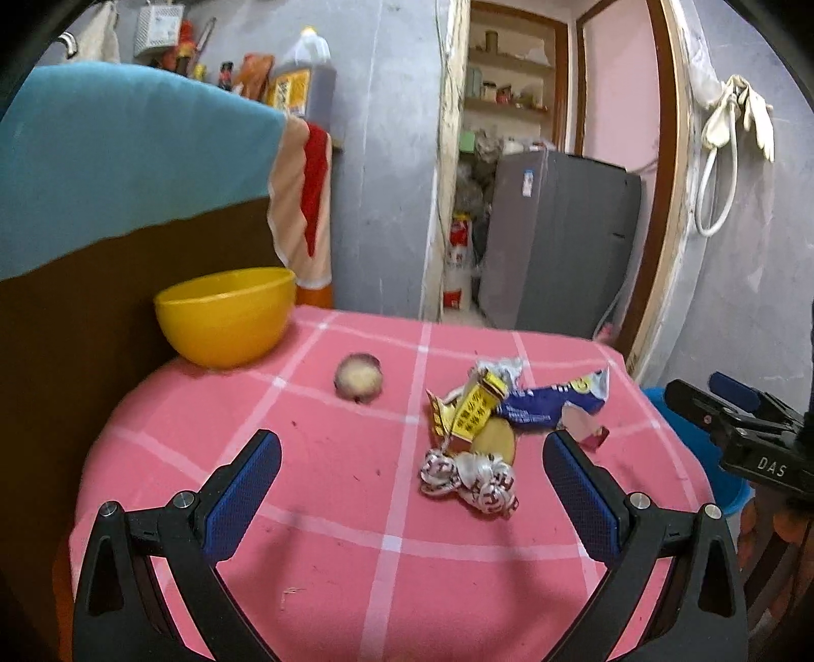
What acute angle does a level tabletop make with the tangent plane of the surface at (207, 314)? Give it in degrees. About 83°
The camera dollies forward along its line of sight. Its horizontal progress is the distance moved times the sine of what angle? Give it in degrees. About 65°
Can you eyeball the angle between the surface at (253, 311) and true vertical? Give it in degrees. About 10°
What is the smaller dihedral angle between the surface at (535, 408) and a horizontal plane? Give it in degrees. About 6°
